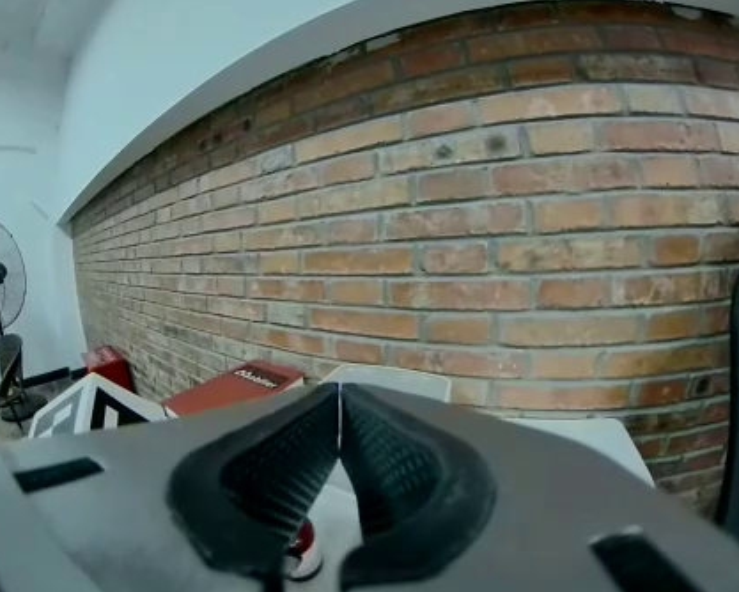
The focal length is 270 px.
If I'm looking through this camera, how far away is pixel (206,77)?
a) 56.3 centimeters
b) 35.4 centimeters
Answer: b
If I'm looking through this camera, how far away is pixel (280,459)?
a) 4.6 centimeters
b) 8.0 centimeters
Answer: b
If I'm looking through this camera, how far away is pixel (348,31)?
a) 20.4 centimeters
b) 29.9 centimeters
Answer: b
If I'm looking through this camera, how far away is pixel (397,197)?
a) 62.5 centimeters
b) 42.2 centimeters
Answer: b
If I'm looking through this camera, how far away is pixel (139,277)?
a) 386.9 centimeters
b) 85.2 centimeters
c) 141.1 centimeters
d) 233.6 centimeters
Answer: b
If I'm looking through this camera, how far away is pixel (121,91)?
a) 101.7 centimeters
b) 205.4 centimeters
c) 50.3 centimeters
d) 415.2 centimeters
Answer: c
